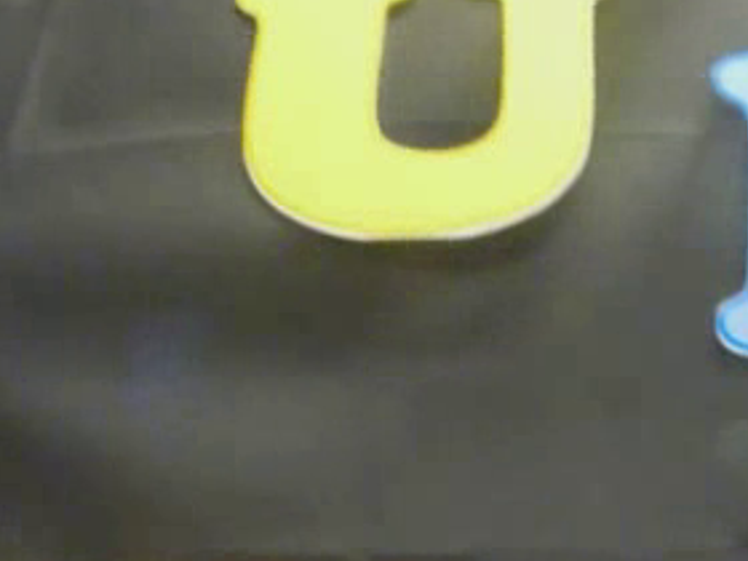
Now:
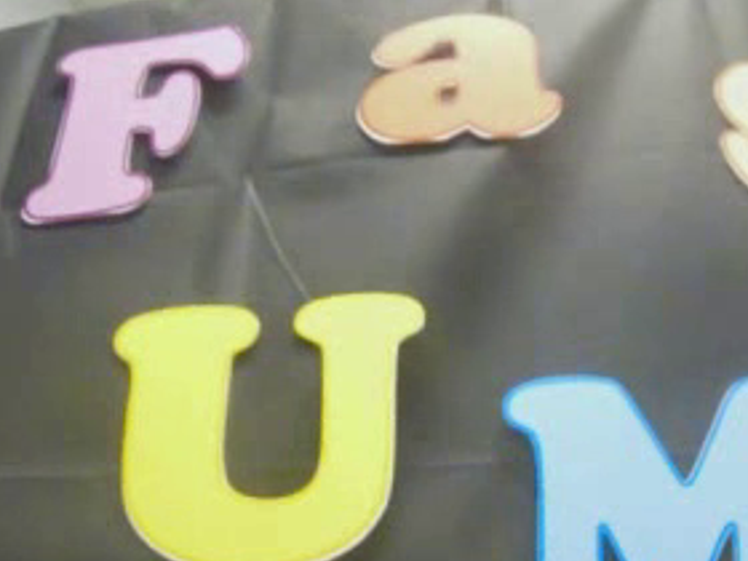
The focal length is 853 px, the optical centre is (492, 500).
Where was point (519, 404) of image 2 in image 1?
[730, 75]
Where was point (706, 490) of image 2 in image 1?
out of view
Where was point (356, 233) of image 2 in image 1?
out of view
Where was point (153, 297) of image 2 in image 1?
out of view
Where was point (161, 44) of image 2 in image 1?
out of view
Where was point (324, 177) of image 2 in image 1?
out of view
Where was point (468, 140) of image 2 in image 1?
out of view
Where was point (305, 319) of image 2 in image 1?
out of view
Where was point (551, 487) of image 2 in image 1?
out of view
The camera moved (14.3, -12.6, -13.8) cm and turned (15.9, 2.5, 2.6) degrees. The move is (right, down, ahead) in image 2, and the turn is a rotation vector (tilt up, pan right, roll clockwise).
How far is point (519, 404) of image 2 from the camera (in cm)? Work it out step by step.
In image 1: (730, 75)
Lens distortion: too large to triangulate
Estimated depth ≈ 92.5 cm
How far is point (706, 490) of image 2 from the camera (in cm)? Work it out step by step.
In image 1: out of view, so can't triangulate
Estimated depth ≈ 91.0 cm
